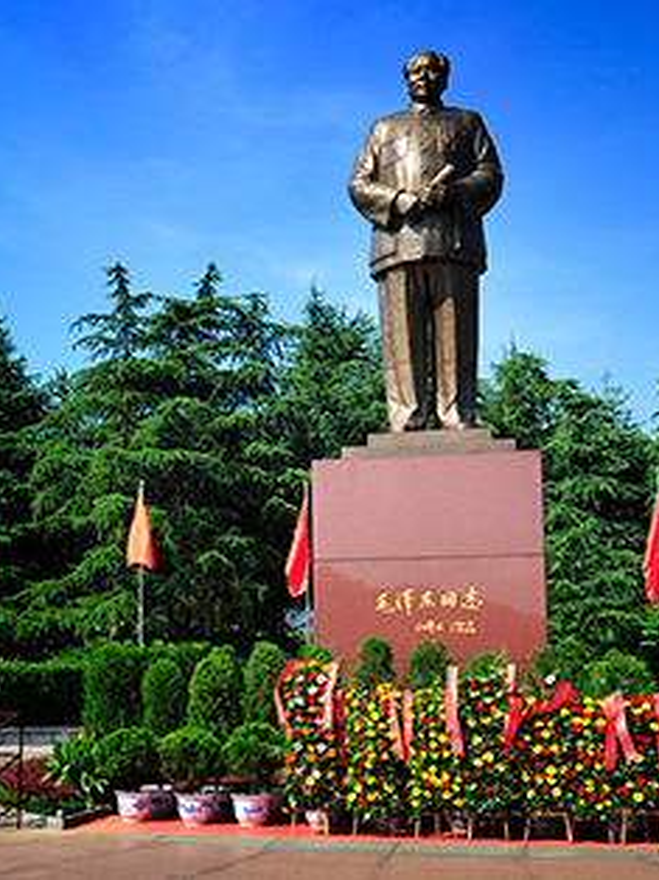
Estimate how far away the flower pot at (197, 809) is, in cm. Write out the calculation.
Endpoints: (176, 809), (218, 809)
Real size: about 26.6 cm
Size in the image = 218 - 176 = 42 px
Focal length: about 1050 px
Depth = focal length * real size / size in the image = 1050 * 26.6 / 42 = 665.0 cm
